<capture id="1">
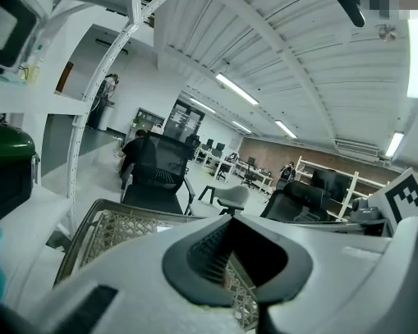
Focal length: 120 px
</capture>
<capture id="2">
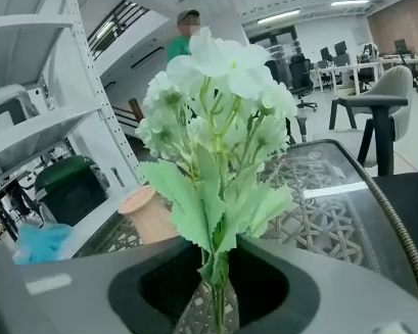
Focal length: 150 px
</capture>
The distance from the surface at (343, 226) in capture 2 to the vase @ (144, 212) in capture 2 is 0.8 ft.
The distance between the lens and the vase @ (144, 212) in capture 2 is 0.5 ft.
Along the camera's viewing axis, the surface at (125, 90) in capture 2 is 13.6 ft out.
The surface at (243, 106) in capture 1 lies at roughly 12.9 ft from the camera.
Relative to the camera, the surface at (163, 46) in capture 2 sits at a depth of 11.1 ft.
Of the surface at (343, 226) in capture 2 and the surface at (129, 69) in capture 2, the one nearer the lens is the surface at (343, 226) in capture 2.
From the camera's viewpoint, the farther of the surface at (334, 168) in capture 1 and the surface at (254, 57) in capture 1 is the surface at (334, 168) in capture 1.
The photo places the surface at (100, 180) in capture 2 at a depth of 2.1 ft.
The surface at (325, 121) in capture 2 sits 6.4 ft from the camera.
